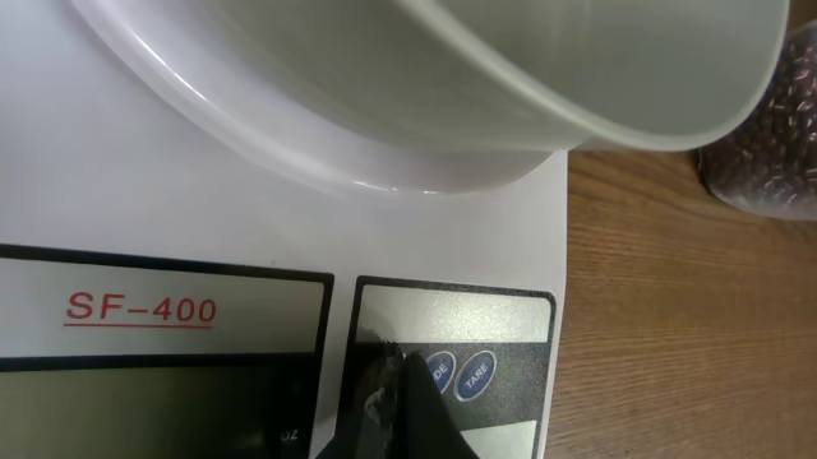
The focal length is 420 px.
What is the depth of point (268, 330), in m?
0.087
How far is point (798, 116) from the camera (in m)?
0.197
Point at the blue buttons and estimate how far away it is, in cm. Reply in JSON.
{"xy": [476, 375], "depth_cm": 11.5}
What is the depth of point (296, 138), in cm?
9.1
